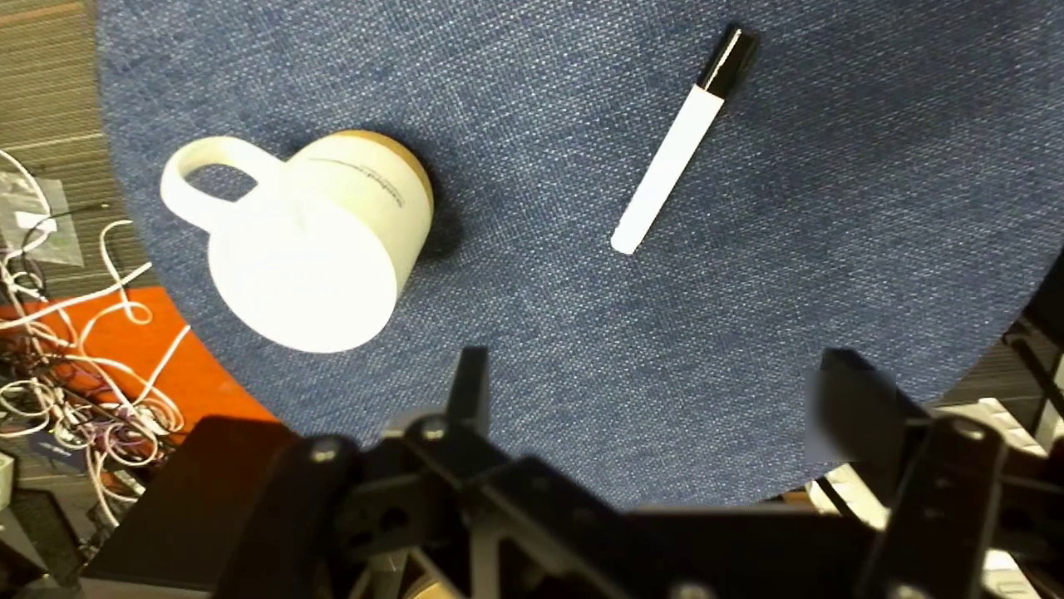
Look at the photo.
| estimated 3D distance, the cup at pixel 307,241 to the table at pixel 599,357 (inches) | 9.2 |
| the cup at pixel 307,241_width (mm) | 105 |
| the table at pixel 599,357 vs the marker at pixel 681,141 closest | marker |
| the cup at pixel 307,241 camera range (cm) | 27.7 |
